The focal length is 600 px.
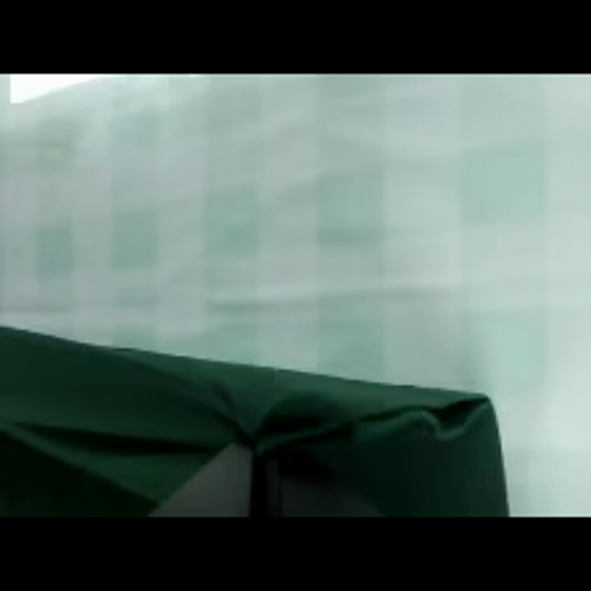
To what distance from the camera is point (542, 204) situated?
0.963 ft

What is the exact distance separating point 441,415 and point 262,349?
115 mm

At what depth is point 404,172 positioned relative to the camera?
32.8 centimetres

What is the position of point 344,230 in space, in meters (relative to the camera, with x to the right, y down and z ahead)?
(0.050, -0.056, 0.344)

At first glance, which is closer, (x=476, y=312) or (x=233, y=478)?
(x=233, y=478)

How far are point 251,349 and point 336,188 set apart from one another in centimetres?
10.8

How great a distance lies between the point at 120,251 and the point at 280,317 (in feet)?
0.454

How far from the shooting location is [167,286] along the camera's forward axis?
0.408 meters

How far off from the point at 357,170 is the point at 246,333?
0.384 feet

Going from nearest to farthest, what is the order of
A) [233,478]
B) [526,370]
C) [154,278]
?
1. [233,478]
2. [526,370]
3. [154,278]

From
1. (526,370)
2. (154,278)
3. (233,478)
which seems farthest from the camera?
(154,278)

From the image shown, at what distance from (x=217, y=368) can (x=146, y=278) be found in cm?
8.8

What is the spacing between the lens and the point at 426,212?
32.1 cm

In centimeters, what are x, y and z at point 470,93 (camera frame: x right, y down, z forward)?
(11.0, -12.1, 31.3)

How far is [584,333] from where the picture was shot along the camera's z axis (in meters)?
0.282

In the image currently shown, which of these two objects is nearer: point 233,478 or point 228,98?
point 233,478

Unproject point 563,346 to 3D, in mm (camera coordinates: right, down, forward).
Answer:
(144, 9, 286)

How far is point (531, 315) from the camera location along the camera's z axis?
29.4 centimetres

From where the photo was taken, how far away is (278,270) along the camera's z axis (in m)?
0.365

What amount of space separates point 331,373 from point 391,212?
9.6cm

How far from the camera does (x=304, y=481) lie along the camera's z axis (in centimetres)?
14.9

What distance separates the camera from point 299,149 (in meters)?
0.361

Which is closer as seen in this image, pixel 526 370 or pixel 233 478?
pixel 233 478
